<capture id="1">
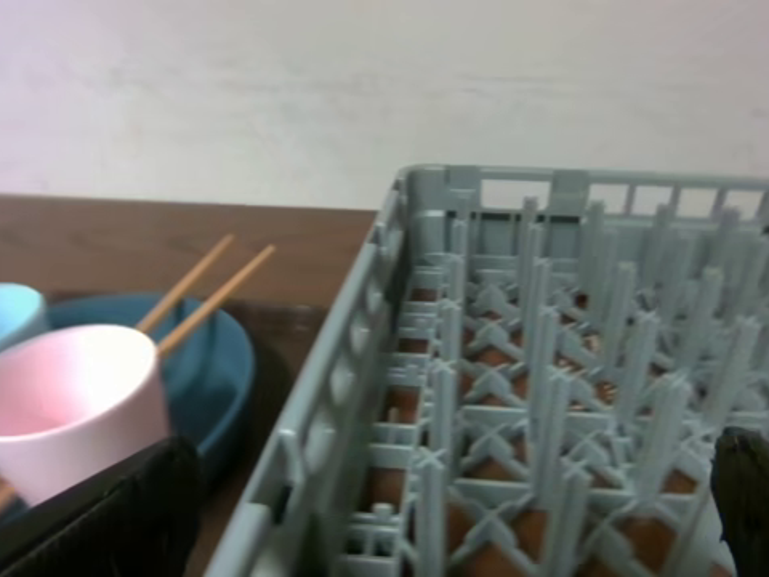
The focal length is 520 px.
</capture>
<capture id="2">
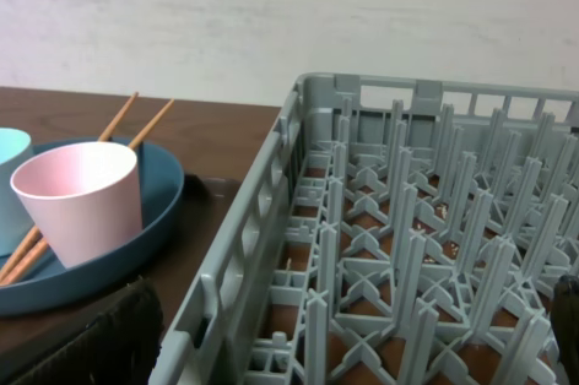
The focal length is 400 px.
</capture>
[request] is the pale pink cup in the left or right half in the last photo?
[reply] left
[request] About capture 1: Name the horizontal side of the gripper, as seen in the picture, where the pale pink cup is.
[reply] left
